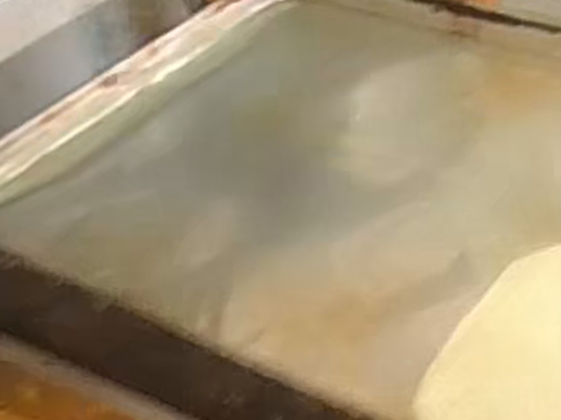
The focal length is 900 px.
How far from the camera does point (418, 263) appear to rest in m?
0.576

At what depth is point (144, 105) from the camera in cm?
79.0

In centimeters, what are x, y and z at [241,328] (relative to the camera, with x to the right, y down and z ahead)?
(-2.0, 7.0, 55.1)

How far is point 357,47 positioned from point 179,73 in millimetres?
151

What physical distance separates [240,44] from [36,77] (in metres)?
0.344

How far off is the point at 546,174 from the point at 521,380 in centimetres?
25.0

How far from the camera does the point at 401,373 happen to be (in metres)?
0.508

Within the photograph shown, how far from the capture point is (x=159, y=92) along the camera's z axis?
0.795m

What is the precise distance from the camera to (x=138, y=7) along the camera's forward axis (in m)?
1.195

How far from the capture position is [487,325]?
490 millimetres

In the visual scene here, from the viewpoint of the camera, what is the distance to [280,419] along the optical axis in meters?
0.521

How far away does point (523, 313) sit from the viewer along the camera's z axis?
19.30 inches

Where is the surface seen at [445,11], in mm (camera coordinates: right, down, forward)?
(145, -174, 786)

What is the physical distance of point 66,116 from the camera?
0.764 meters

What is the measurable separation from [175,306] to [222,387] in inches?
2.39

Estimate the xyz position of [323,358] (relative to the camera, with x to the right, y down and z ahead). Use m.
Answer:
(0.026, 0.086, 0.527)
